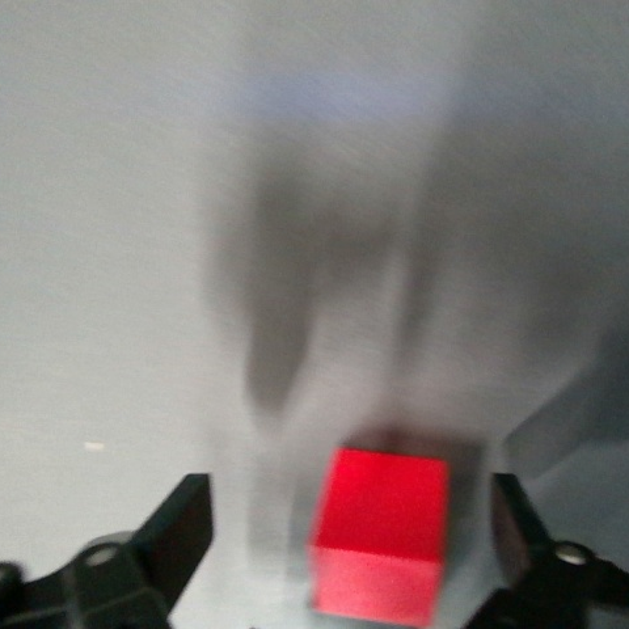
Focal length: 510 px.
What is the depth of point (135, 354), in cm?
15.1
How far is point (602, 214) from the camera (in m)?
0.107
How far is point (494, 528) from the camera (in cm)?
14.6
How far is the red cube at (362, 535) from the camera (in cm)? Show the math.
Actual size ≈ 3.4 cm
Opposite edges: (313, 529), (443, 545)
Apparent size = sqrt((443 - 313)^2 + (545 - 529)^2) = 131 px
Distance from the camera = focal length * actual size / apparent size = 510 * 3.4 / 131 = 13.2 cm
